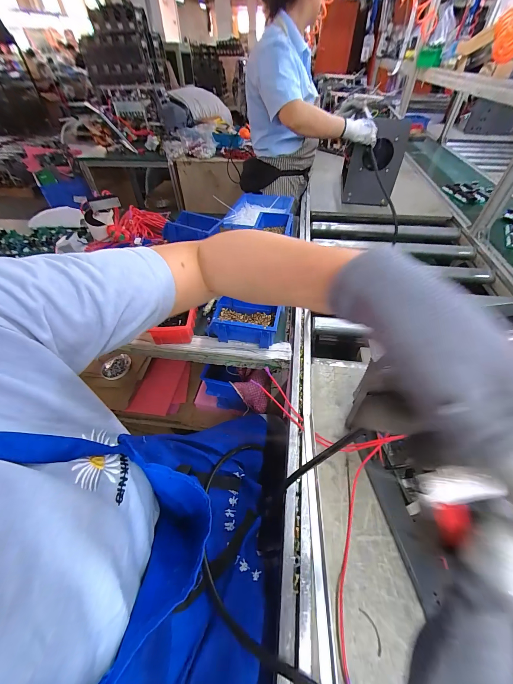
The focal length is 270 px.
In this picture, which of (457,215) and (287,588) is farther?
(457,215)

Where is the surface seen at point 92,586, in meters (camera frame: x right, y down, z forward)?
(-0.106, 0.159, 0.174)

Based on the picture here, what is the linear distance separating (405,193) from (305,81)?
30.57 inches

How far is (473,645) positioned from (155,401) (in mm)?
1006

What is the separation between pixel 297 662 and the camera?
31.1 centimetres

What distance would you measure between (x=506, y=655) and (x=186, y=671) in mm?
416

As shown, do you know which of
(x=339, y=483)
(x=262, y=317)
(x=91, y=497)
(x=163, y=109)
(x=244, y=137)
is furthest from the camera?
(x=163, y=109)

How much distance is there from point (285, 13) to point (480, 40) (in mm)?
833

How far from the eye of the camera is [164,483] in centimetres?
27.1

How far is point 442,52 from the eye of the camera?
1397 millimetres

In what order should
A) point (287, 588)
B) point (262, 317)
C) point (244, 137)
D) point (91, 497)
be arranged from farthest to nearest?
point (244, 137) → point (262, 317) → point (287, 588) → point (91, 497)

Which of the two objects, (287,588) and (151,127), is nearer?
(287,588)

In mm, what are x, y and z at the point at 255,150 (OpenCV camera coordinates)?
(-4, -837, 1171)

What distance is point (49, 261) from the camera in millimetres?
205

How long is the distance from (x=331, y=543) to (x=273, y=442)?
0.29 m

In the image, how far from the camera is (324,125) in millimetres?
920

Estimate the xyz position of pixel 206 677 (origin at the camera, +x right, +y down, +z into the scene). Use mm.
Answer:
(-65, 438, 349)

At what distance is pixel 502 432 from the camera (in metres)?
0.11

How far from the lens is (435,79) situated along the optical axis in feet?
4.76

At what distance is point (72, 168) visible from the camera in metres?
1.94

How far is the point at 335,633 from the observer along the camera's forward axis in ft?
1.07

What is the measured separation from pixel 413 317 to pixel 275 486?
1.850 feet
